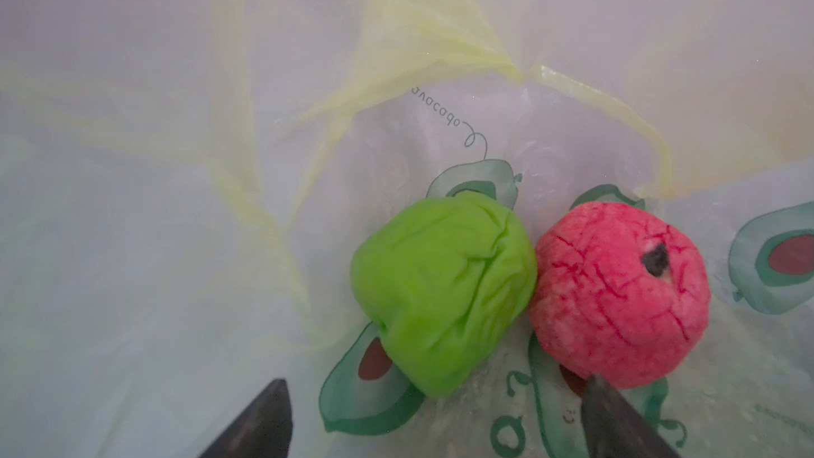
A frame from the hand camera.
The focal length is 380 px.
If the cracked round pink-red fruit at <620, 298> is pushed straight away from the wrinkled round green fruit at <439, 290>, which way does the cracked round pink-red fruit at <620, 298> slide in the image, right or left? right
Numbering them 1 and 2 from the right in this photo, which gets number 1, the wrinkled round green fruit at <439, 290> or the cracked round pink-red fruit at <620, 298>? the cracked round pink-red fruit
